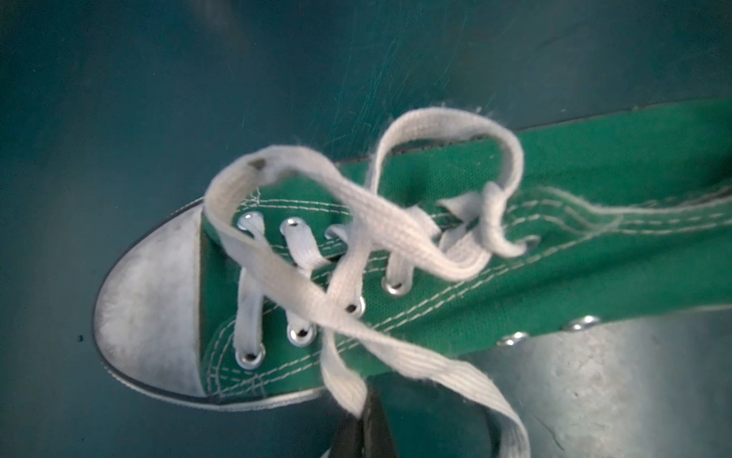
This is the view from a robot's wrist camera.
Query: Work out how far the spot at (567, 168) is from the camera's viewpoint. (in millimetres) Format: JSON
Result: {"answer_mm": 84}
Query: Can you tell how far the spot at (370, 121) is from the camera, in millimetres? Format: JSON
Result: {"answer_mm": 134}
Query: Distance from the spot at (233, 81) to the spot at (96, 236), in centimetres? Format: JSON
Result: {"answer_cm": 11.8}
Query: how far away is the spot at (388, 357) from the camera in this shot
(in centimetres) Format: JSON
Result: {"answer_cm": 7.3}
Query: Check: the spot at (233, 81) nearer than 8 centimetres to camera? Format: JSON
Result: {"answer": false}
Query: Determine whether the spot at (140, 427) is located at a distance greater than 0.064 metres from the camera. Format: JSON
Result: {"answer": true}
